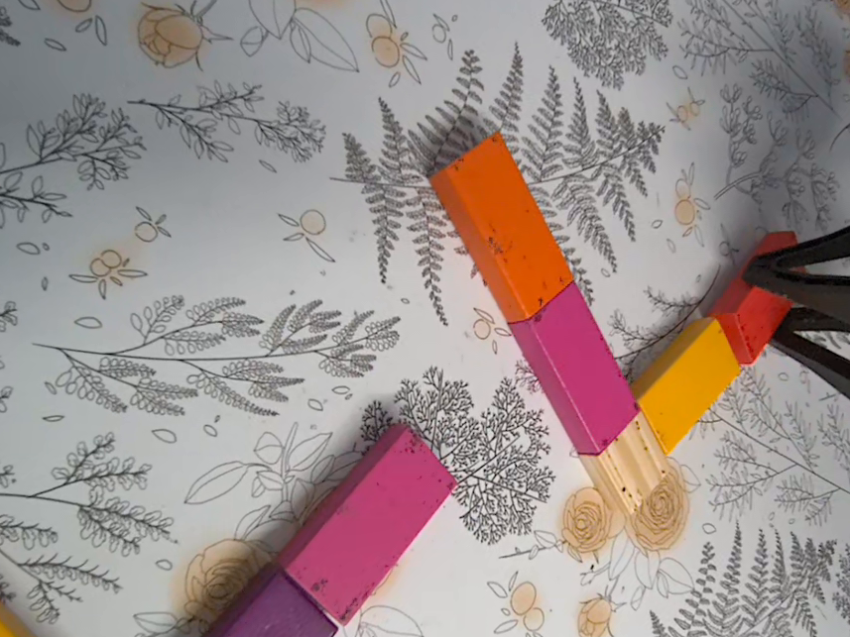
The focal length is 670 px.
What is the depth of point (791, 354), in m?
0.322
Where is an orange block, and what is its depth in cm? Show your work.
Pixel: (483, 190)
Endpoints: (468, 248), (540, 211)
Size in pixels = sqrt((540 - 468)**2 + (248 - 211)**2) = 81 px
Actual size ~ 3.1 cm
Depth = focal length * actual size / size in pixels = 670 * 3.1 / 81 = 25.6 cm
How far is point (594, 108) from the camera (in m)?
0.290
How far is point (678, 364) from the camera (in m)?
0.294
